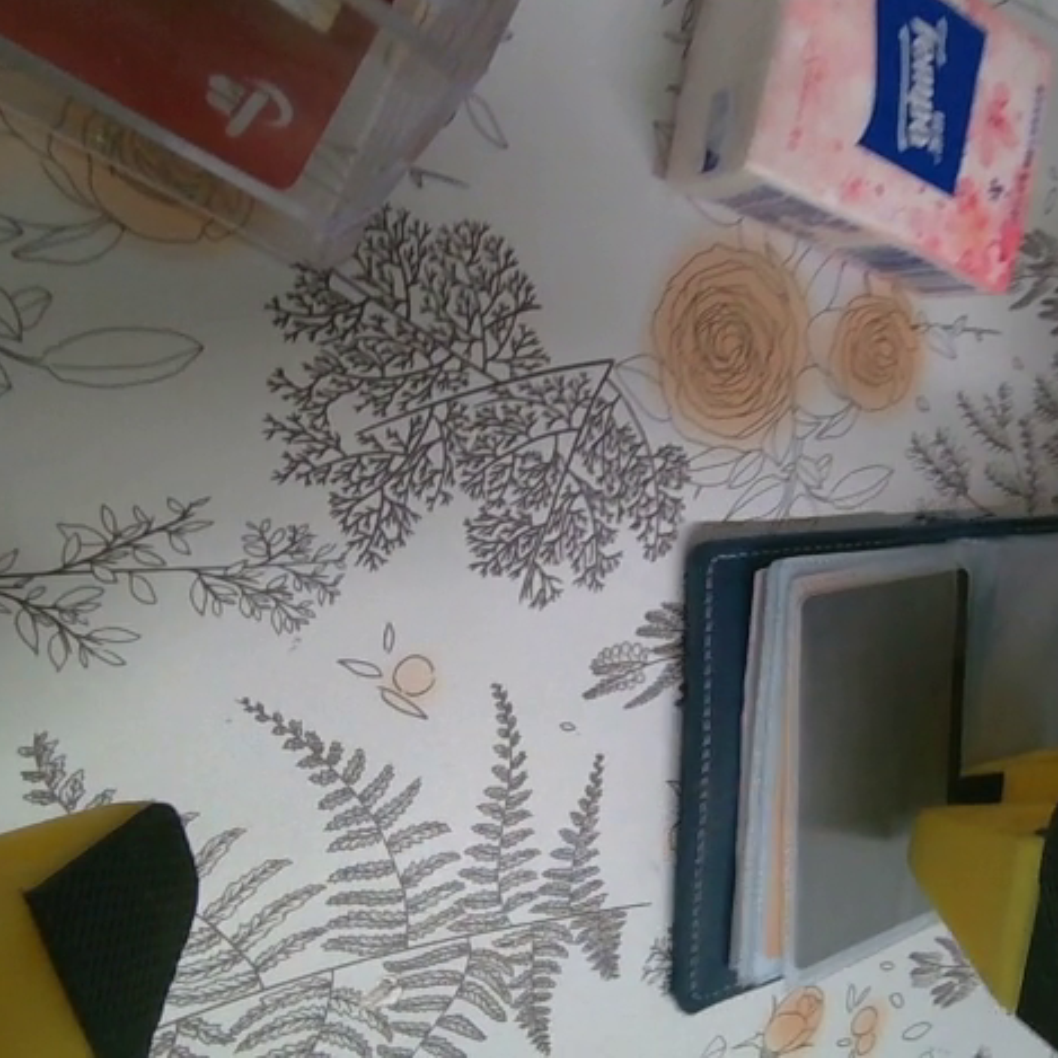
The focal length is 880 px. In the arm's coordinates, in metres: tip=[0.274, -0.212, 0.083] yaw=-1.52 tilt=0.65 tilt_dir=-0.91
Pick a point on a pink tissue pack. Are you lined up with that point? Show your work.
Pink tissue pack: at (874, 111)
Going straight down, the gripper lands at: (402, 687)
Gap right in the picture: about 0.080 m
Gap up in the picture: about 0.099 m
Picture right, in the arm's axes = (cos(yaw), sin(yaw)) = (cos(-1.52), sin(-1.52)) = (0.051, -0.999)
Picture up, in the arm's axes = (-sin(yaw), cos(yaw)) = (0.999, 0.051)
Move = gap right * picture right + gap up * picture up = 0.080 * (0.051, -0.999) + 0.099 * (0.999, 0.051) = (0.103, -0.075) m
Target = tip + move = (0.274, -0.212) + (0.103, -0.075) = (0.377, -0.287) m
Length of the move = sqrt(0.103^2 + (-0.075)^2) = 0.127 m
Lined up (within 0.02 m)? 0.127 >= 0.02, so no
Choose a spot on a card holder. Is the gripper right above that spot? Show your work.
Card holder: at (709, 765)
Going straight down, the gripper lands at: (402, 687)
Gap right in the picture: about 0.063 m
Gap up in the picture: about -0.026 m
Picture right, in the arm's axes = (cos(yaw), sin(yaw)) = (cos(-1.52), sin(-1.52)) = (0.051, -0.999)
Picture up, in the arm's axes = (-sin(yaw), cos(yaw)) = (0.999, 0.051)
Move = gap right * picture right + gap up * picture up = 0.063 * (0.051, -0.999) + (-0.026) * (0.999, 0.051) = (-0.023, -0.064) m
Target = tip + move = (0.274, -0.212) + (-0.023, -0.064) = (0.251, -0.276) m
Length of the move = sqrt((-0.023)^2 + (-0.064)^2) = 0.068 m
Lined up (within 0.02 m)? 0.068 >= 0.02, so no
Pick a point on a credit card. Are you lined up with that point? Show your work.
Credit card: at (880, 765)
Going straight down, the gripper lands at: (402, 687)
Gap right in the picture: about 0.106 m
Gap up in the picture: about -0.034 m
Picture right, in the arm's axes = (cos(yaw), sin(yaw)) = (cos(-1.52), sin(-1.52)) = (0.051, -0.999)
Picture up, in the arm's axes = (-sin(yaw), cos(yaw)) = (0.999, 0.051)
Move = gap right * picture right + gap up * picture up = 0.106 * (0.051, -0.999) + (-0.034) * (0.999, 0.051) = (-0.029, -0.108) m
Target = tip + move = (0.274, -0.212) + (-0.029, -0.108) = (0.245, -0.320) m
Length of the move = sqrt((-0.029)^2 + (-0.108)^2) = 0.112 m
Lined up (within 0.02 m)? 0.112 >= 0.02, so no
